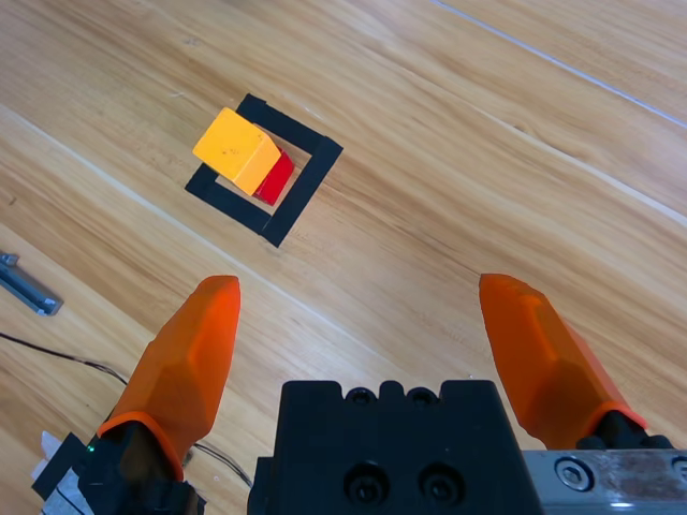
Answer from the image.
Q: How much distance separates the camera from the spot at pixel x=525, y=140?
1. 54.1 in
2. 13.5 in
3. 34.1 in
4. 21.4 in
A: 2.
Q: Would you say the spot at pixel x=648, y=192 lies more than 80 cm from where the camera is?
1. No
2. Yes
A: 1.
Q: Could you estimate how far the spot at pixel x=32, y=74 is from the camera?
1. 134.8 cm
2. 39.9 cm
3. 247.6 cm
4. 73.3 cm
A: 2.
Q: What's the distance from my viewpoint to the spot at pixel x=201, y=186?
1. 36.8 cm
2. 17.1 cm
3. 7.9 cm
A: 1.
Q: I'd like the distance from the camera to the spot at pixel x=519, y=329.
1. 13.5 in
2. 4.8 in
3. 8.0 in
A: 2.
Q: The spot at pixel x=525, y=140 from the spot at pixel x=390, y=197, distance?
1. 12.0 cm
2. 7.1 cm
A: 1.
